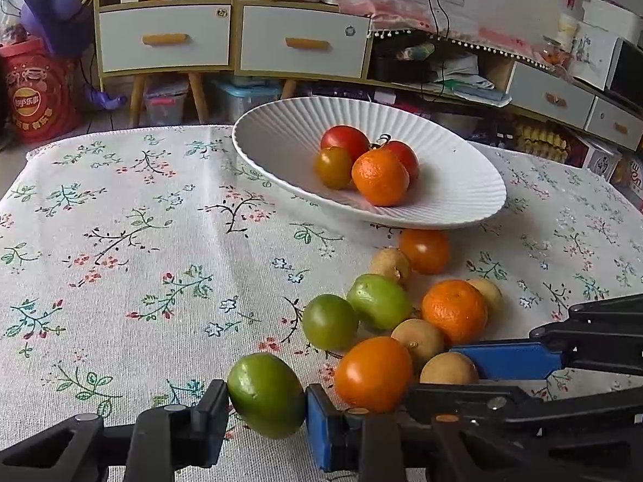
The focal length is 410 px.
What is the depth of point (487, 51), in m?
0.999
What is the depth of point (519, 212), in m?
0.309
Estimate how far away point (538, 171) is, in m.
0.380
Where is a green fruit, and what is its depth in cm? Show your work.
Location: (266, 396)
Opposite edges: (238, 359), (297, 430)
Size in the image = √((297 − 238)² + (430 − 359)²) = 92 px
Physical size ≈ 3.4 cm
Depth = focal length × physical size ÷ size in the image = 410 × 3.4 ÷ 92 = 15.2 cm
